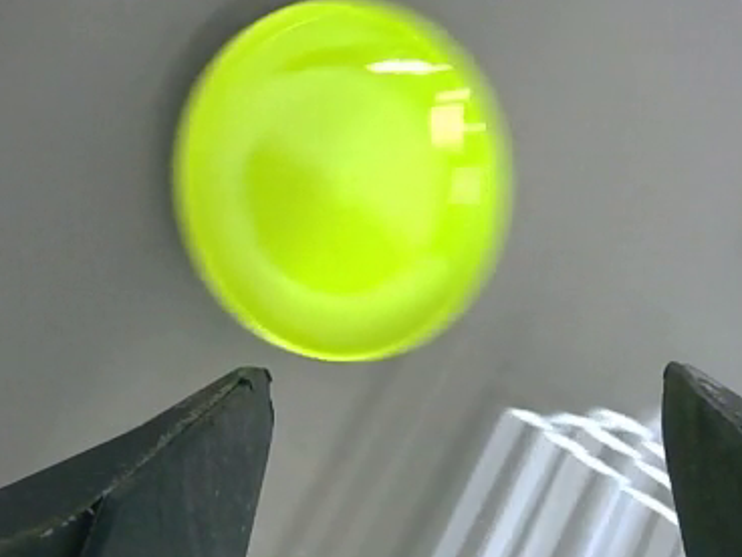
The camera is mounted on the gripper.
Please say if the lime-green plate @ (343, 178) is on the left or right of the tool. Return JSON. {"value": "left"}
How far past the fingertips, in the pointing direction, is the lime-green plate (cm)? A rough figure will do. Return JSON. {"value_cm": 18}
